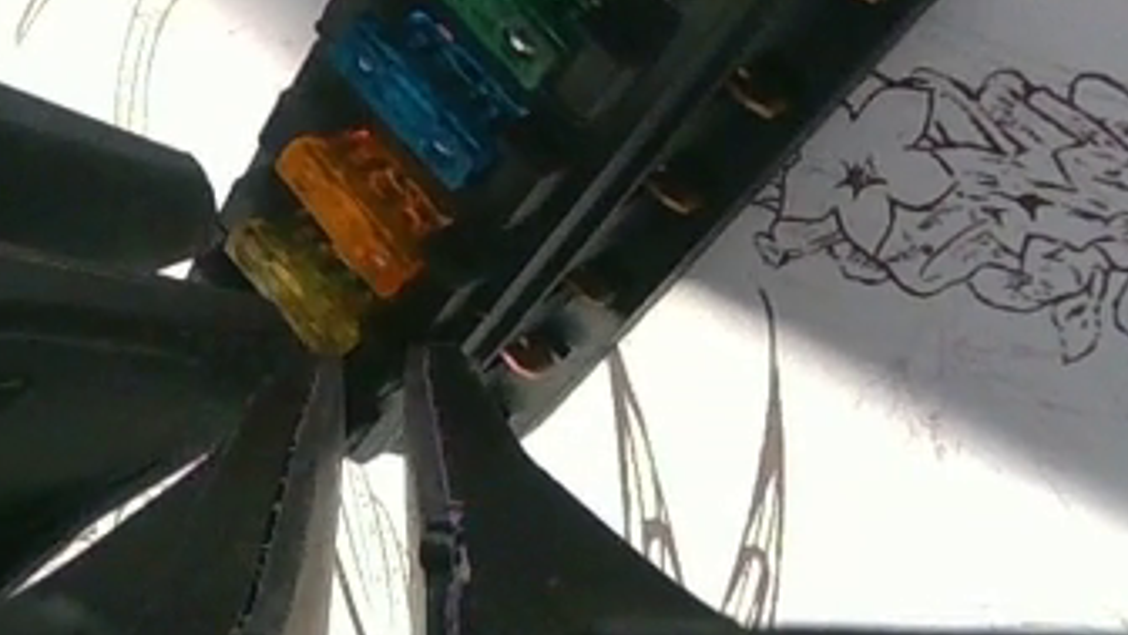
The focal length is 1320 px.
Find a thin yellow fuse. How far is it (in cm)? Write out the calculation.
Pixel: (297, 277)
Opposite edges: (249, 224), (356, 340)
Apparent size = √((356 - 249)² + (340 - 224)²) = 158 px
Actual size ≈ 1.8 cm
Depth = focal length · actual size / apparent size = 1320 · 1.8 / 158 = 15.0 cm
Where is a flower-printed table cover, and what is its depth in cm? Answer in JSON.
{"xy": [1072, 344], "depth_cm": 12.9}
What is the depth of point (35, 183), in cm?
15.1
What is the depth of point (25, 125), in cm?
14.6
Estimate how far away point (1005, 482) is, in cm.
13.8
